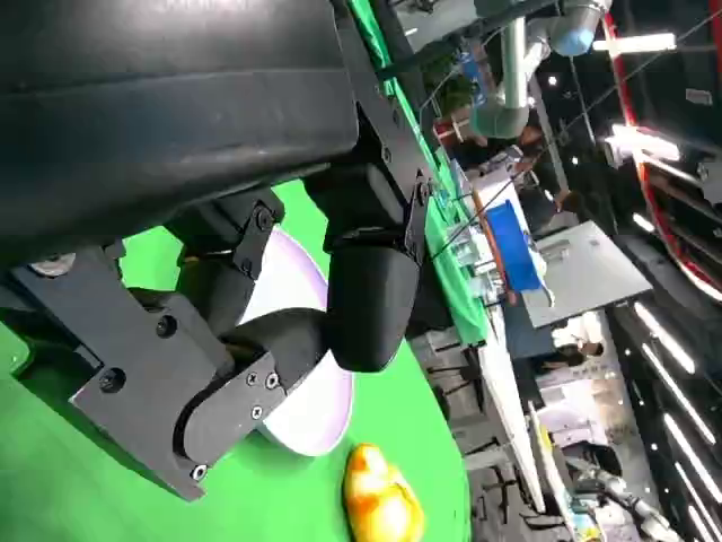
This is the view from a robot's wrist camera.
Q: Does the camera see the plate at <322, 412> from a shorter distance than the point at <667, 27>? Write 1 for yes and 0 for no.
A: 1
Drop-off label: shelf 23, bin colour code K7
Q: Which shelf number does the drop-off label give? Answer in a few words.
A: Shelf 23
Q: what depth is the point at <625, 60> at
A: 16.1 ft
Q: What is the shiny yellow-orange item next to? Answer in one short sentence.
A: It is next to a whitish plate.
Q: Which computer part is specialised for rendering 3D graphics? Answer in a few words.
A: The graphics processor (GPU)
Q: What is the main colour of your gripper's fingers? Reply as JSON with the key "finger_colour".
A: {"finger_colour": "black"}
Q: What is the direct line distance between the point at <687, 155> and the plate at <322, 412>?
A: 18.8 ft
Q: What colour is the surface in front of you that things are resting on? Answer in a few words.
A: Bright green
